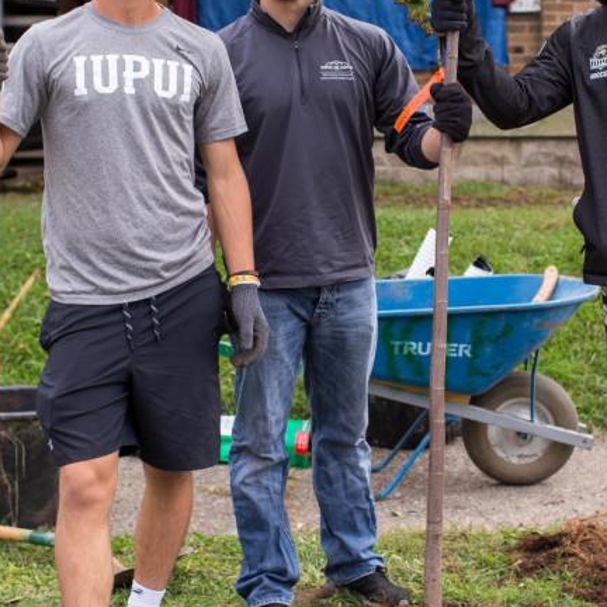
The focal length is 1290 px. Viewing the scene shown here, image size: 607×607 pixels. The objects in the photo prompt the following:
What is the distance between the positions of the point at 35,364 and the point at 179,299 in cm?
387

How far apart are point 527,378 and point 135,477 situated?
1840 mm

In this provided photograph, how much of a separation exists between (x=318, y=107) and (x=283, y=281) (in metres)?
0.54

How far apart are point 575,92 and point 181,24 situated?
124 cm

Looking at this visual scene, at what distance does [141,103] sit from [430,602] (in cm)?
166

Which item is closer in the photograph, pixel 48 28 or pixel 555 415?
pixel 48 28

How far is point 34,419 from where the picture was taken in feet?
16.1

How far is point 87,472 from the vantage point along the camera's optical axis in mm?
3283

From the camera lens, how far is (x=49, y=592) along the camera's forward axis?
4211 mm

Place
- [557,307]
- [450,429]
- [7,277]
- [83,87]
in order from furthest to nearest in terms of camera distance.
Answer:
[7,277] > [450,429] > [557,307] > [83,87]

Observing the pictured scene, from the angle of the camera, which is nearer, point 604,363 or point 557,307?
point 557,307

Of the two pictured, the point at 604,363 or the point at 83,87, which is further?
the point at 604,363

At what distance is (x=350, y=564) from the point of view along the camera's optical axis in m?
4.12

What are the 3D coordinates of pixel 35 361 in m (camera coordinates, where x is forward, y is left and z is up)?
(7.14, 1.46, -0.32)

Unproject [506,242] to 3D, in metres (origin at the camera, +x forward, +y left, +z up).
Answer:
(7.79, -1.24, 0.37)

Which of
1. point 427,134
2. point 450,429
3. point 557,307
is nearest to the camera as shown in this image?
point 427,134

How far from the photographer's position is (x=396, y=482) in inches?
204

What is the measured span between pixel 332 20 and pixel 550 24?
741cm

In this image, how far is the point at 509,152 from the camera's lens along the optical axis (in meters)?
10.7

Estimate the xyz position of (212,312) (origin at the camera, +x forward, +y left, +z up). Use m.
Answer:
(3.50, 0.24, -0.02)

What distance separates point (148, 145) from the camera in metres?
3.33

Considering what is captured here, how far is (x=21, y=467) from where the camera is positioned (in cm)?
494

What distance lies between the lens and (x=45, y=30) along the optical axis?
3.33 meters
